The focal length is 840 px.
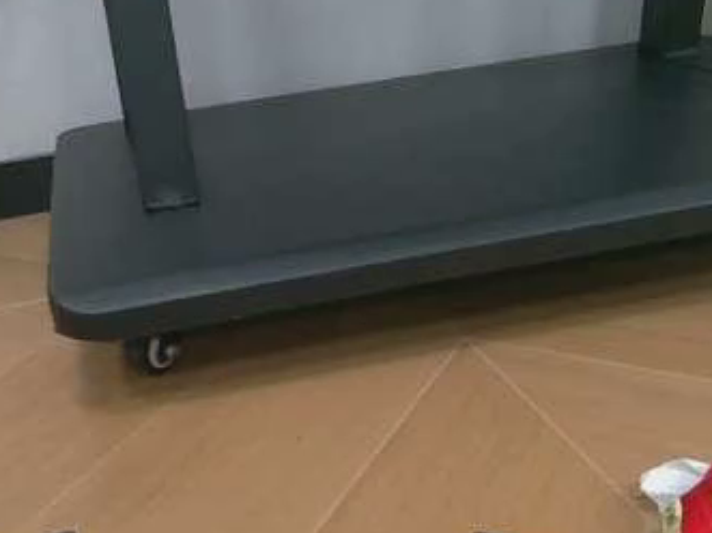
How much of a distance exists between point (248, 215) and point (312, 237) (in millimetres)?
60

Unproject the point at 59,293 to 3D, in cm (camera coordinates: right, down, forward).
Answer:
(-17.1, 1.5, 46.9)

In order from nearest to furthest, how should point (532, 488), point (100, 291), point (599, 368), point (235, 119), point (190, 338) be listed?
point (532, 488)
point (100, 291)
point (599, 368)
point (190, 338)
point (235, 119)

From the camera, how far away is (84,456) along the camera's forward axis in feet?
1.506

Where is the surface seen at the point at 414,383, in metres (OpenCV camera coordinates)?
(0.034, 0.072, 0.517)

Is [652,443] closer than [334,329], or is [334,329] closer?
[652,443]

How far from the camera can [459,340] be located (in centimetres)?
56.4

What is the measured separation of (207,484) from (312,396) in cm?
9.9

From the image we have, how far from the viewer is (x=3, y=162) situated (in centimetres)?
83.1

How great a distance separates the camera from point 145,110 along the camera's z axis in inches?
22.05

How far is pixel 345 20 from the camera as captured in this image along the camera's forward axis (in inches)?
35.32

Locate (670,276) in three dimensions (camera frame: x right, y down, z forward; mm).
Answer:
(221, 9, 638)

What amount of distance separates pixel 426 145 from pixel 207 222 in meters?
0.206

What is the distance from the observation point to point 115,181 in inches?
25.26

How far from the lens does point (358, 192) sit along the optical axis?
1.936 ft

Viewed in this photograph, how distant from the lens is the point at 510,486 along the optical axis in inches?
16.72

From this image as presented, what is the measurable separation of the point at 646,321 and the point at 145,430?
13.08 inches

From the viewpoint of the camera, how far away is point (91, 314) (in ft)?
1.513

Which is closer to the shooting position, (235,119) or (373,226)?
(373,226)

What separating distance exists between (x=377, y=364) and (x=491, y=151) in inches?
7.93

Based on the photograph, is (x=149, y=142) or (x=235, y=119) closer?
(x=149, y=142)

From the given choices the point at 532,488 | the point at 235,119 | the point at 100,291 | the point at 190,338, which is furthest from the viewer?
the point at 235,119

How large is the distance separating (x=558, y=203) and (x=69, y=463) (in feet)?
1.106
